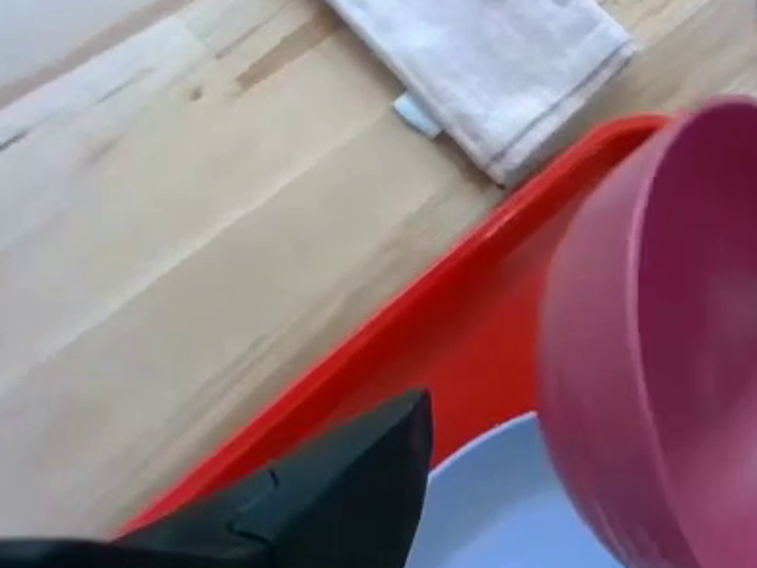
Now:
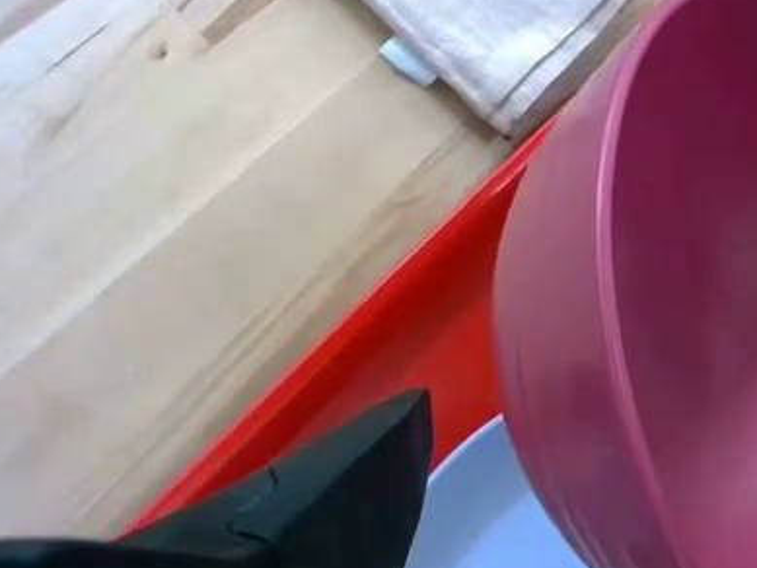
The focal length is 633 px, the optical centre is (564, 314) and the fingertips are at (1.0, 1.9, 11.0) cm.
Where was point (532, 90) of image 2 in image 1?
[525, 146]
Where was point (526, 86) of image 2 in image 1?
[521, 143]
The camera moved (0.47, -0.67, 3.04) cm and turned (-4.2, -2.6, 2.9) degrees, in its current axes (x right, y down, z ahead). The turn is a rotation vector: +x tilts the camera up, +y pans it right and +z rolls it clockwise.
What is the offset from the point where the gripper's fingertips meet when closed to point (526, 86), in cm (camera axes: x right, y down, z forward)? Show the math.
In image 1: (521, 143)
Lens distortion: small
Corrected for the turn = (521, 143) rotated by (4.2, 2.6, -2.9) degrees = (539, 94)
Shift in x = 539 - 526 = 13 px
Pixels from centre = 539 - 564 = -25 px
Depth = (focal length * move right - pixels from centre * move ahead) / shift = (633 * 0.47 - (-25) * 3.04) / 13 = (297.51 - (-76)) / 13 = 373.51 / 13 = 28.7 cm
Right of the camera = (x - centre x) * depth / focal length = (526 - 564) * 28.7 / 633 = -1.7 cm
Down from the camera = (y - centre y) * depth / focal length = (86 - 314) * 28.7 / 633 = -10.3 cm
From the fingertips = (right, down, depth) - fingertips = (-1.7, -10.3, 28.7) - (1.0, 1.9, 11.0) = (-2.7, -12.2, 17.7) cm
Between the fingers? no
